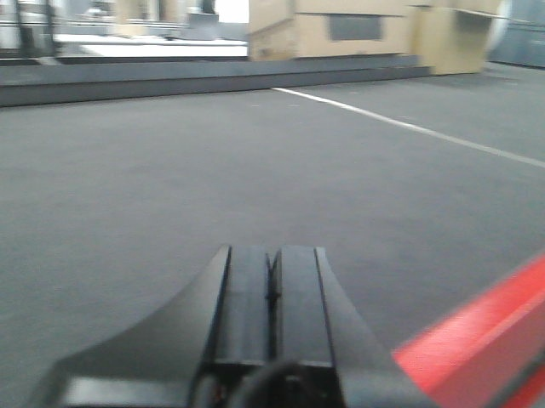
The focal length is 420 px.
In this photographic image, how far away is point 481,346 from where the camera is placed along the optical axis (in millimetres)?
304

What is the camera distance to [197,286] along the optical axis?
10.3cm

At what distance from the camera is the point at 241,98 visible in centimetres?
119.1

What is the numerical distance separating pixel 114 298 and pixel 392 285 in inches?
9.04

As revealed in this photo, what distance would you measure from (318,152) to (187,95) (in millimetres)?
613

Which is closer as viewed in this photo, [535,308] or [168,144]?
[535,308]

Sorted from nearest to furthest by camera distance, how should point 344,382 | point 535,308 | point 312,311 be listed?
point 344,382 < point 312,311 < point 535,308

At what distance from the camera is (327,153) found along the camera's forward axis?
0.71 meters

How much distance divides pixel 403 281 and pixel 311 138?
457 mm

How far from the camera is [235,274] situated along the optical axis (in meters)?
0.11

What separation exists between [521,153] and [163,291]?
727 millimetres

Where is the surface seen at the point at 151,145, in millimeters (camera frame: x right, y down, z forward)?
(-192, -64, 710)

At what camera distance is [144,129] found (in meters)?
0.81

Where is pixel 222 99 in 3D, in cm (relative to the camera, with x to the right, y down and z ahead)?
(-11.6, -23.2, 116.2)

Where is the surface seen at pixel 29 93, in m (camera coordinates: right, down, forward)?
(-0.568, -0.218, 1.016)

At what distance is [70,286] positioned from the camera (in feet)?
1.14

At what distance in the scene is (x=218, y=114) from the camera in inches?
37.97

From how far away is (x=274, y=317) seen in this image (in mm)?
93

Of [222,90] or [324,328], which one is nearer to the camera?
[324,328]

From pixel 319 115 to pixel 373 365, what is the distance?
3.091 feet

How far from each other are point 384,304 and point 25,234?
0.35m

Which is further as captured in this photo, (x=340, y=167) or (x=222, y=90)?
(x=222, y=90)

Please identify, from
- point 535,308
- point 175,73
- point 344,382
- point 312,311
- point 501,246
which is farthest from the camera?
point 175,73
